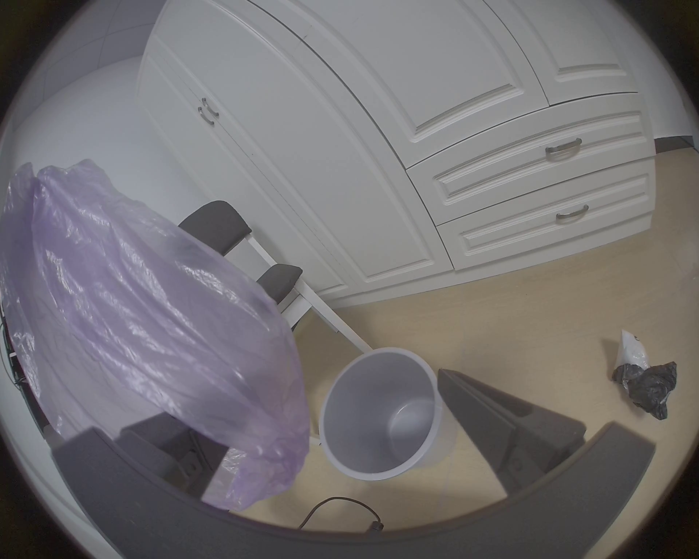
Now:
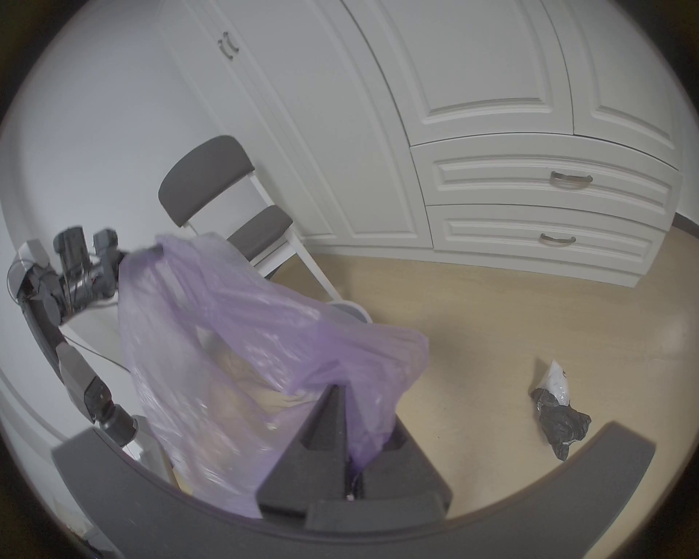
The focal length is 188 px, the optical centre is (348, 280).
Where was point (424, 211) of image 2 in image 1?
[436, 233]
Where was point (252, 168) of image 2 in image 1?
[249, 230]
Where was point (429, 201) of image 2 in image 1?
[438, 219]
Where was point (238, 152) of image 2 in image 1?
[232, 215]
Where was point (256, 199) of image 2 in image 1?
[258, 261]
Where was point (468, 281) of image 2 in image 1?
[502, 291]
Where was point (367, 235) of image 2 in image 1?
[380, 276]
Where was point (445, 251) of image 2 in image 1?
[466, 269]
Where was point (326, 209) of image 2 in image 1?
[332, 259]
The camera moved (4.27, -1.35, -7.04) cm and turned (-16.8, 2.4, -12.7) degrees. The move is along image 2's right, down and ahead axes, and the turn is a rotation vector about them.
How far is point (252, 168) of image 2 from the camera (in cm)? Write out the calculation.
In image 1: (249, 230)
Lens distortion: too large to triangulate
Depth ≈ 61.5 cm
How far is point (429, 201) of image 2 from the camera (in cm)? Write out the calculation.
In image 1: (438, 219)
Lens distortion: too large to triangulate
Depth ≈ 51.3 cm
